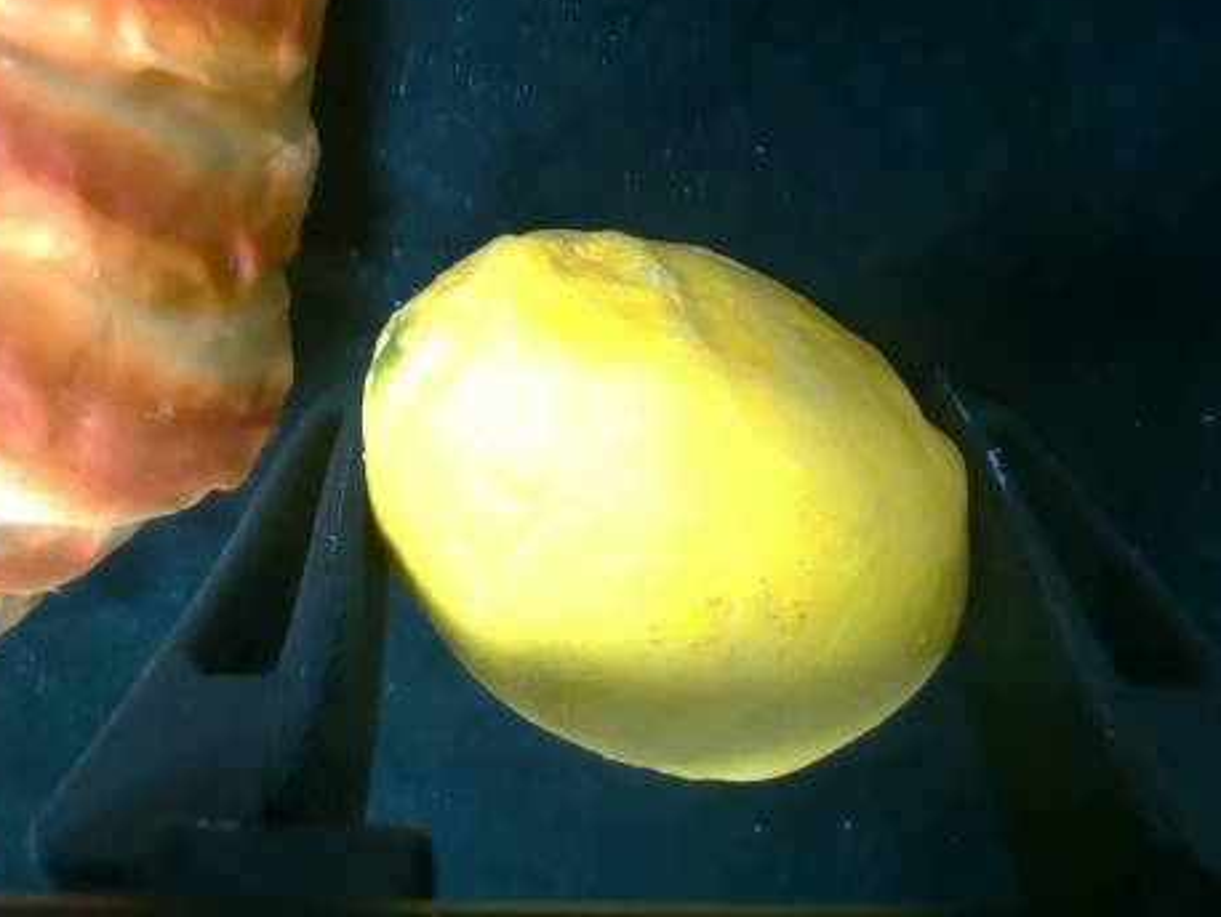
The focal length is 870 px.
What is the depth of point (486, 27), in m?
0.114
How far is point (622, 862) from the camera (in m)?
0.189
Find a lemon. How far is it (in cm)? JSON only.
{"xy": [667, 534], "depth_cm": 8.6}
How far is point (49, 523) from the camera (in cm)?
11.1
